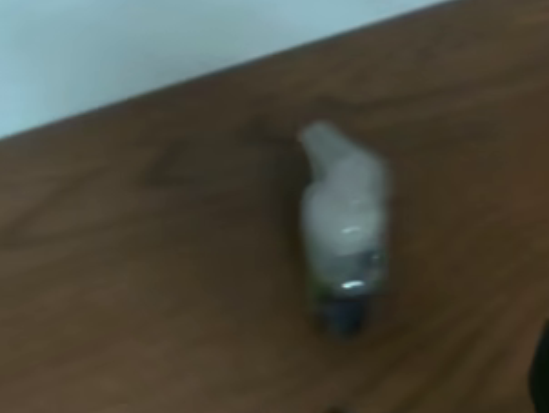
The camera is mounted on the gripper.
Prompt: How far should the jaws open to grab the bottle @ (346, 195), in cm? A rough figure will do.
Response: Around 5 cm

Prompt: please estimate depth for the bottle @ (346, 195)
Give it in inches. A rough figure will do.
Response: Around 13 in

